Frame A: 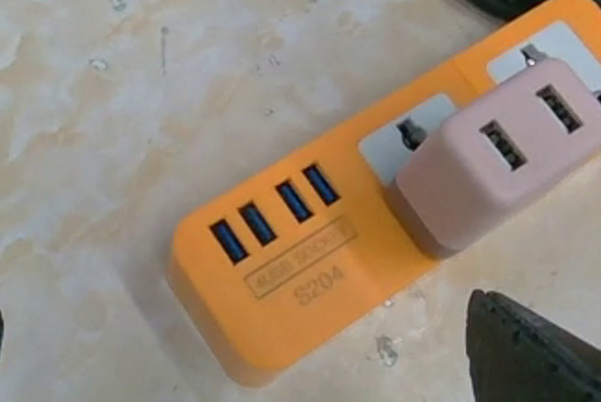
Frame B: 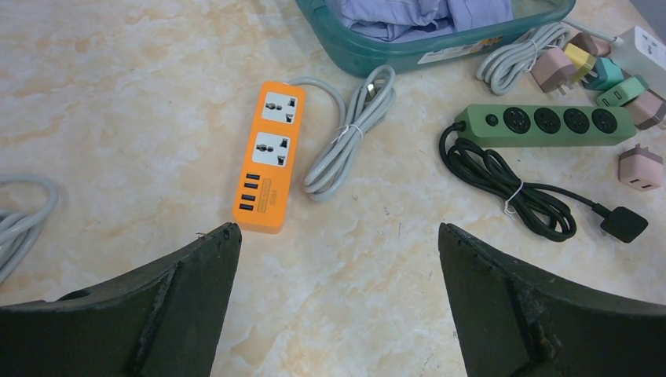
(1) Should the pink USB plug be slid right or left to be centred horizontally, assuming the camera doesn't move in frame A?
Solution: left
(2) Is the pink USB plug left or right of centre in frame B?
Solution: right
